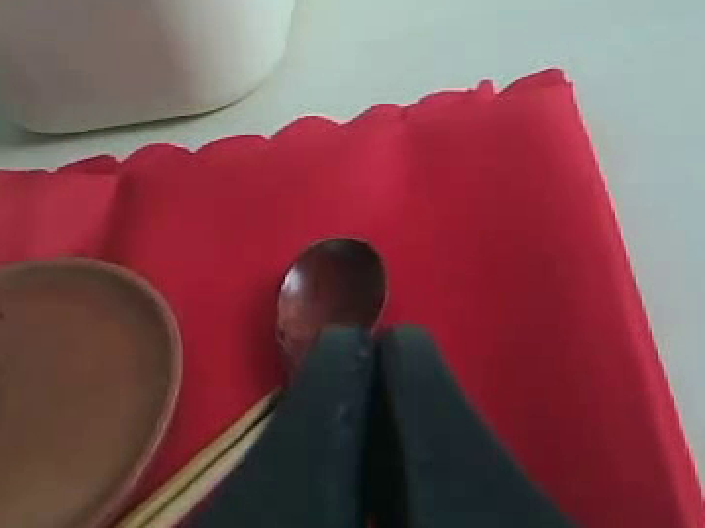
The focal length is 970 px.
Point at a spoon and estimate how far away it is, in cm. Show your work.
Location: (334, 285)
Edge pixels: (278, 322), (382, 262)
Size in pixels = √((382 − 278)² + (322 − 262)²) = 120 px
Actual size ≈ 4.3 cm
Depth = focal length × actual size / size in pixels = 970 × 4.3 / 120 = 34.8 cm
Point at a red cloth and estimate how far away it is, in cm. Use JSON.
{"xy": [478, 191], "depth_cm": 38.6}
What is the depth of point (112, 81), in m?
0.475
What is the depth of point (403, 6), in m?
0.530
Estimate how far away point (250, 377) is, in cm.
34.1
